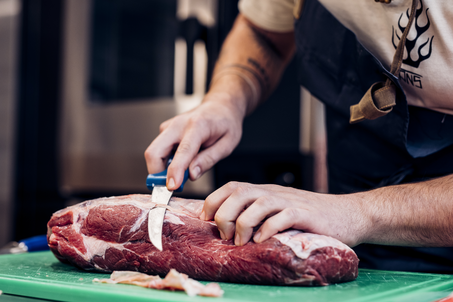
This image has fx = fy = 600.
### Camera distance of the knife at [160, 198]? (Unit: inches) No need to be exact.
24

